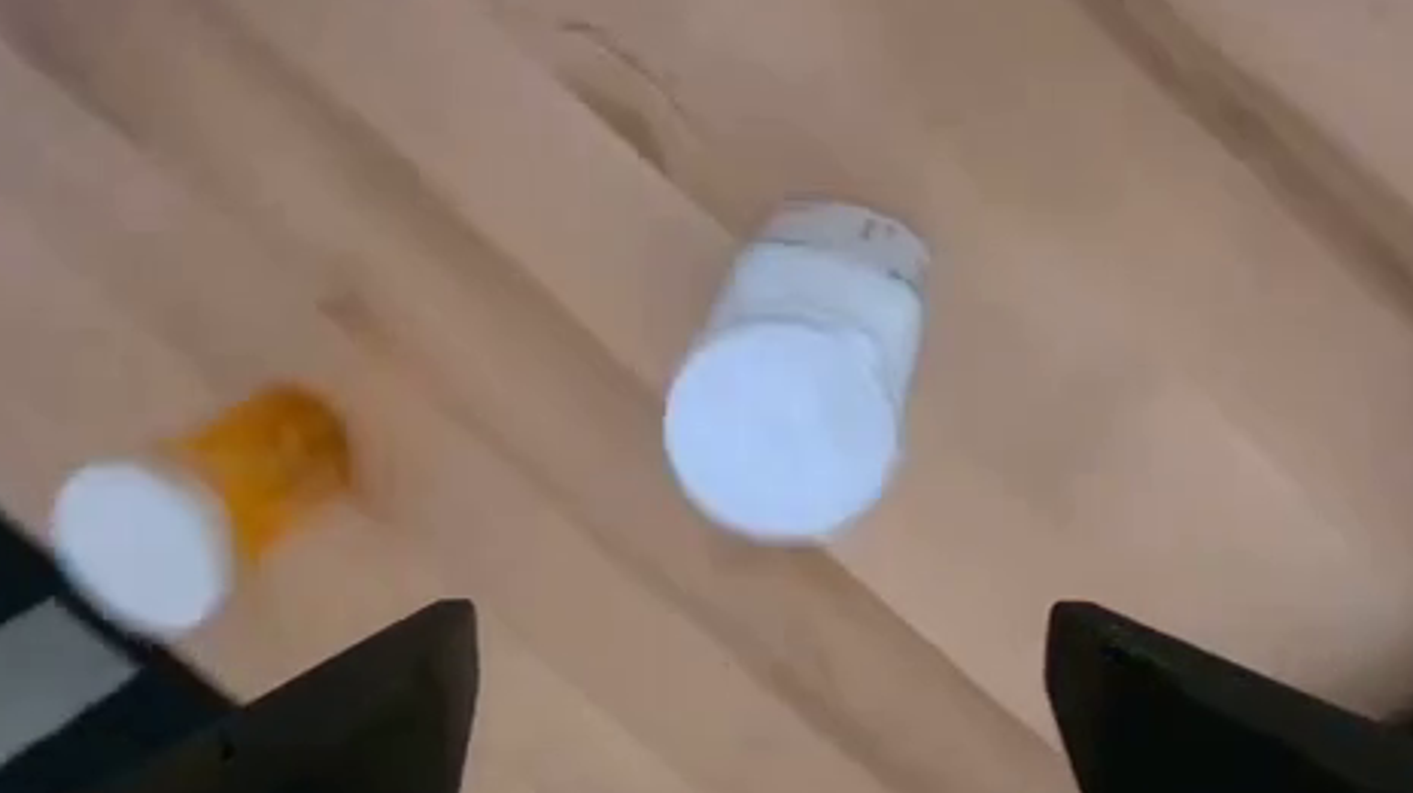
Dragging both straight at the camera, does the white bottle at [791, 384] reach it before the white cap at [144, 542]? Return JSON. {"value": "yes"}
Suppose the white cap at [144, 542] leans over sideways onto the white bottle at [791, 384]. Which side of the white cap at [144, 542] should be propped, right or left, camera's view? Return JSON. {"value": "right"}
Someone told to hand over the left one of the white bottle at [791, 384] and the white cap at [144, 542], as seen in this photo, gives the white bottle at [791, 384]. Was that wrong? Return JSON. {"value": "yes"}
Sweeping your gaze down the frame from its upper edge, which would you notice first, the white bottle at [791, 384] or the white cap at [144, 542]? Return JSON. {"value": "the white bottle"}
Would the white cap at [144, 542] lead if the white cap at [144, 542] and the white bottle at [791, 384] got reeled in toward the camera together? Return JSON. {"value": "no"}
